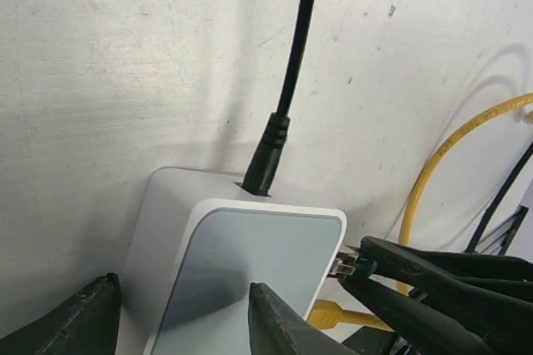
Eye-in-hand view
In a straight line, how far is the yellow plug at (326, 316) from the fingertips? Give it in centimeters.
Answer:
8.6
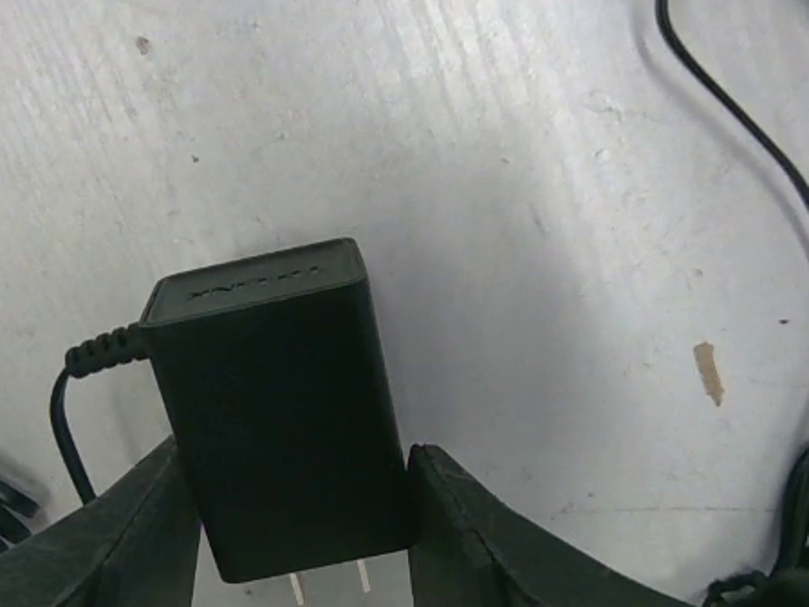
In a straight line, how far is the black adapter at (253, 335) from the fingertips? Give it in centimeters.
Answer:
3.5
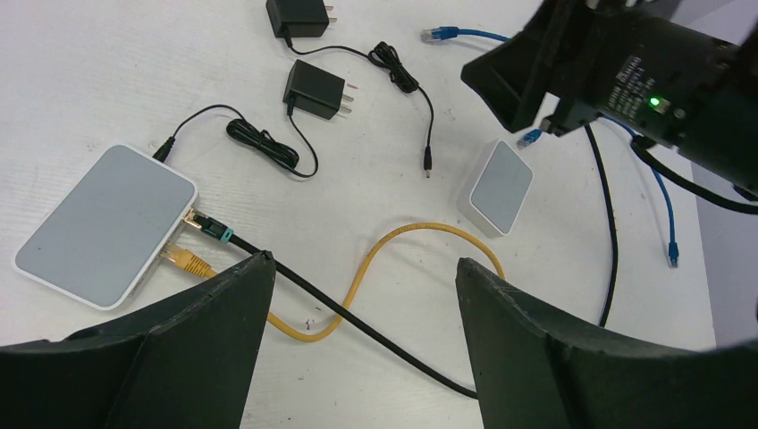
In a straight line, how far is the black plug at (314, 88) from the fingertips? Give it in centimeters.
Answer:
24.5
